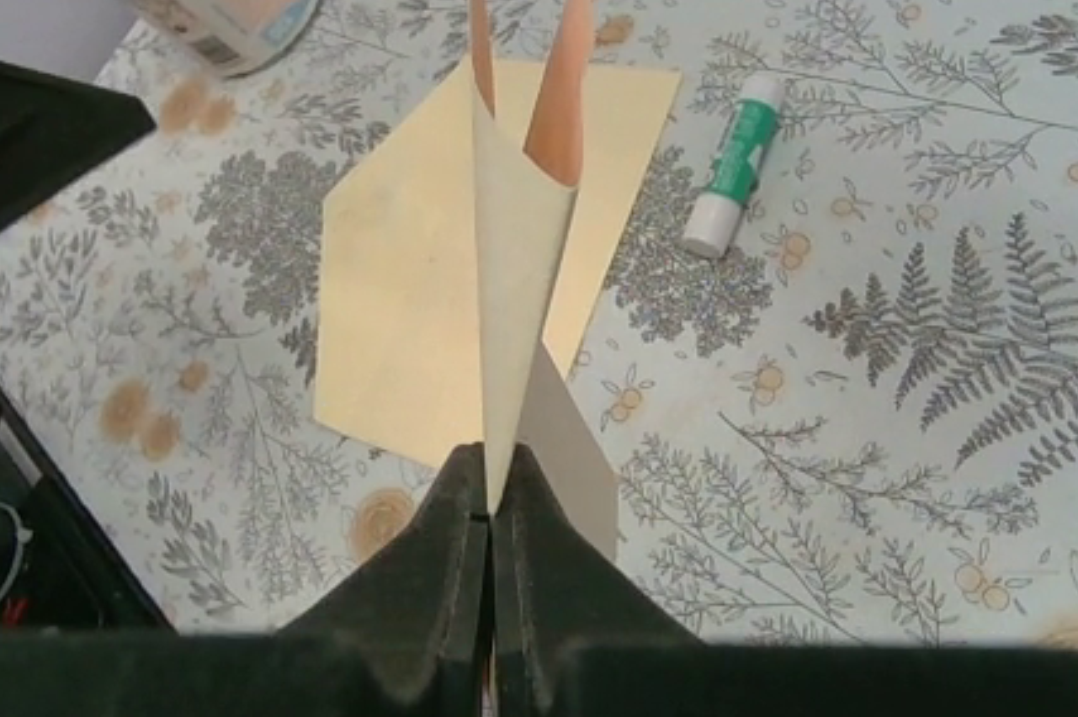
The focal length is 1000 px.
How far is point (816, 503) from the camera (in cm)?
37.7
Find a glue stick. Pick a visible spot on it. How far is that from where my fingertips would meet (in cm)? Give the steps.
Where the fingertips would meet: at (494, 464), depth ≈ 14.9 cm
Glue stick: at (758, 117), depth ≈ 43.1 cm
Forward = object depth - fingertip depth = 43.1 - 14.9 = 28.2 cm
Right of the fingertips ≈ 11.3 cm
Down from the fingertips ≈ -11.5 cm
Straight-line distance = √(forward² + right² + down²) = √(28.2² + 11.3² + (-11.5)²) = 32.5 cm
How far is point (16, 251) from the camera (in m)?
0.71
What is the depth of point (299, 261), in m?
0.56
